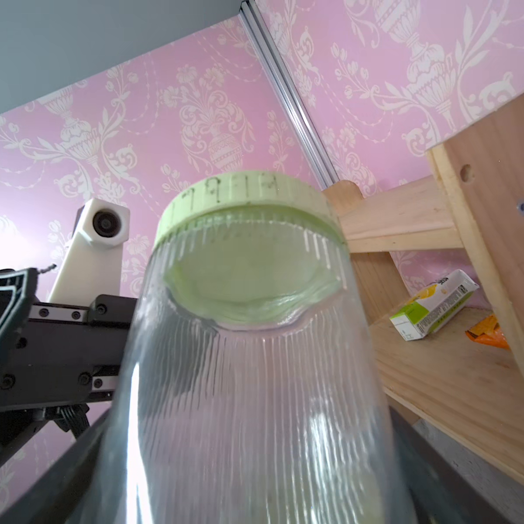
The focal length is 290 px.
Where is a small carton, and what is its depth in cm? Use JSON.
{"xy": [426, 311], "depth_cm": 45.7}
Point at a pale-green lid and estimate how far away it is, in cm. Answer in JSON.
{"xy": [287, 190], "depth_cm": 10.5}
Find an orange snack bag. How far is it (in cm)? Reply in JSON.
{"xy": [485, 333], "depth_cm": 36.6}
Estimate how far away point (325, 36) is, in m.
0.572
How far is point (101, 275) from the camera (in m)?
0.236
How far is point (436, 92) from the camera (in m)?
0.441
